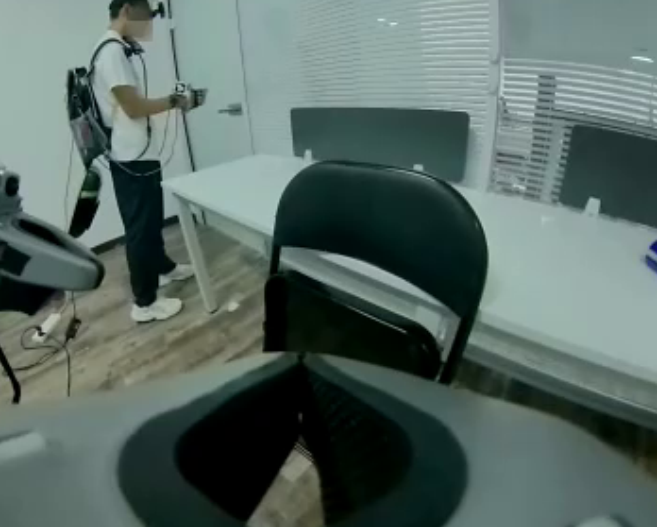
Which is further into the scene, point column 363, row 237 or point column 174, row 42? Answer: point column 174, row 42
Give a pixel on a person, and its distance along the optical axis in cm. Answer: column 133, row 140, 105.1 centimetres
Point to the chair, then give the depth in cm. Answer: column 378, row 254, 50.0 centimetres
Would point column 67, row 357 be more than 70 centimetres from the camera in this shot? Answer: yes
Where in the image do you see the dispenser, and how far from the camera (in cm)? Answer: I can't spot any dispenser.
